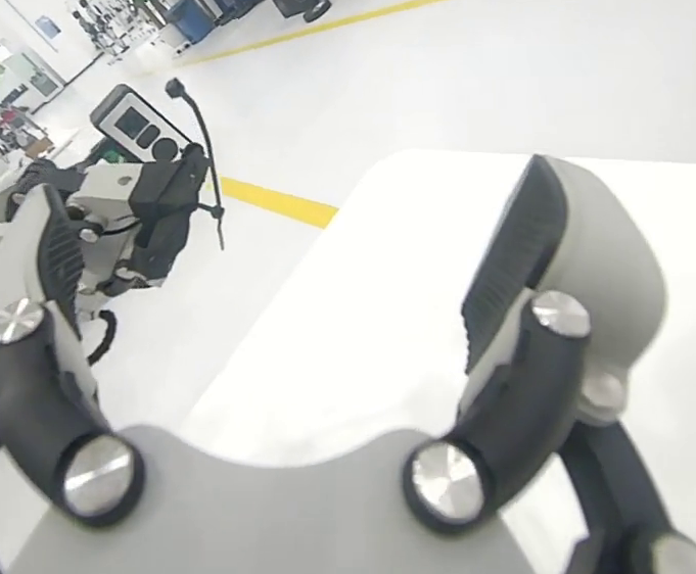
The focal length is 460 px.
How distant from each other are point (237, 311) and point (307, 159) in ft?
2.49

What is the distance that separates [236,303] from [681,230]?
1440 mm

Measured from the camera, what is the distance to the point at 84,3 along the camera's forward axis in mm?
4633

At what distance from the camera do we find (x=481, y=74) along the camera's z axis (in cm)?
170.0

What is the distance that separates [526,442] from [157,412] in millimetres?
1623

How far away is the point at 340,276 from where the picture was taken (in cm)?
47.9

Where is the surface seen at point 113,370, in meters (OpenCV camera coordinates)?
(-0.900, 0.306, 1.777)

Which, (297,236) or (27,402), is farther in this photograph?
(297,236)

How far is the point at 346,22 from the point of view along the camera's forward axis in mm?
2736

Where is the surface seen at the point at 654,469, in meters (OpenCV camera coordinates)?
(0.146, 0.080, 0.285)

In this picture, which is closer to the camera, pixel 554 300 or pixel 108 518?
pixel 108 518

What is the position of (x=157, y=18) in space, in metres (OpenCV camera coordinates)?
(-2.272, -3.177, 4.596)

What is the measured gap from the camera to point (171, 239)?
0.596 feet

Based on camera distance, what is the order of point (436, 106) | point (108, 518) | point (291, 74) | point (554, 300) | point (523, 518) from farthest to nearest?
1. point (291, 74)
2. point (436, 106)
3. point (523, 518)
4. point (554, 300)
5. point (108, 518)

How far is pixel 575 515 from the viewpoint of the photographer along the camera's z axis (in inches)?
11.55

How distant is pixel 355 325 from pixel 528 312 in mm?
354

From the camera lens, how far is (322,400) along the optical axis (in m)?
0.41

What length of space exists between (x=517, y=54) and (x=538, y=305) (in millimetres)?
1897

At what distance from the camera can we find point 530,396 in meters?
0.07

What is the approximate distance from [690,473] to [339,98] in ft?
7.08

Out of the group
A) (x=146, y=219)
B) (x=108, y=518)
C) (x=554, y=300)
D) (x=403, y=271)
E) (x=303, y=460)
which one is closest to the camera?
(x=108, y=518)

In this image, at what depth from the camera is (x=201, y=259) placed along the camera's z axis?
1913 millimetres

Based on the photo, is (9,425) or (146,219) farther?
(146,219)
